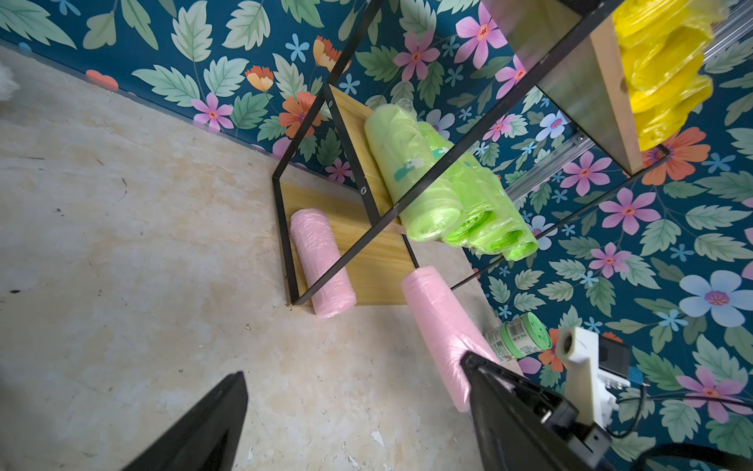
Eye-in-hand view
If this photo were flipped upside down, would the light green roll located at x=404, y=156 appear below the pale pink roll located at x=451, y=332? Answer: Yes.
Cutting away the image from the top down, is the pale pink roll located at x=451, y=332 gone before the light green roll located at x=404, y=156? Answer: No.
